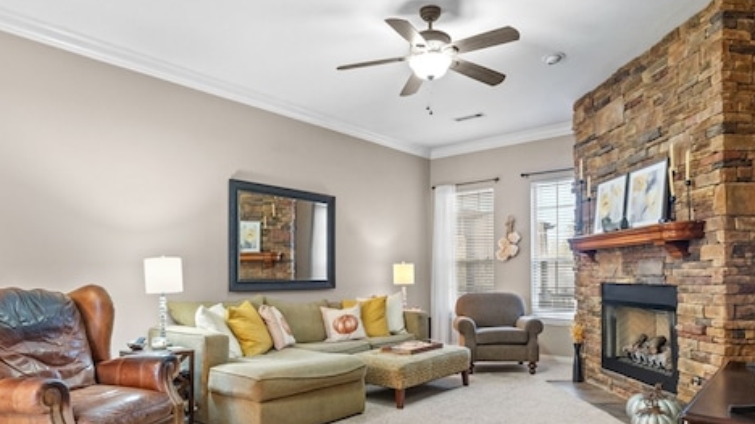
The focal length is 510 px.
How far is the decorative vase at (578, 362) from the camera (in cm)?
502.3
